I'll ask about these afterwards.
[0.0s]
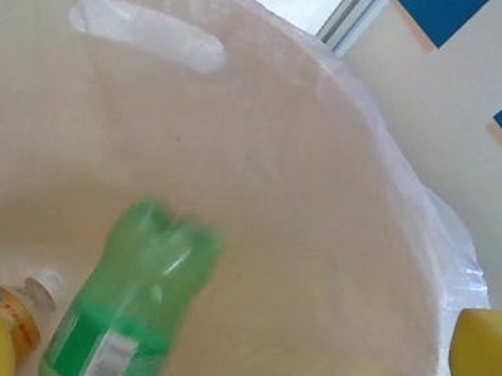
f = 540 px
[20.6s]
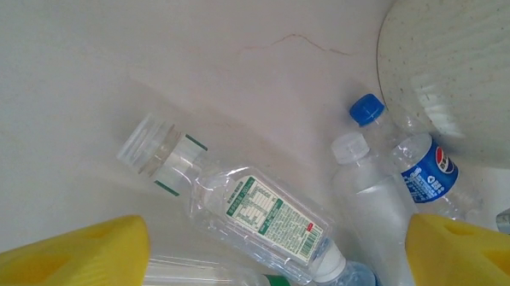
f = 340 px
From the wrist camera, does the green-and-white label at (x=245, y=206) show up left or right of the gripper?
Left.
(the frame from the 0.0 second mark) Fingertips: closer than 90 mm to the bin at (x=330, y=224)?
No.
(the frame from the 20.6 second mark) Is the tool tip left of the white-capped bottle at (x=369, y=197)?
Yes.
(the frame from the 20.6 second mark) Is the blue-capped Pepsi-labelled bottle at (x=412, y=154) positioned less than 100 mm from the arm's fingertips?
No.
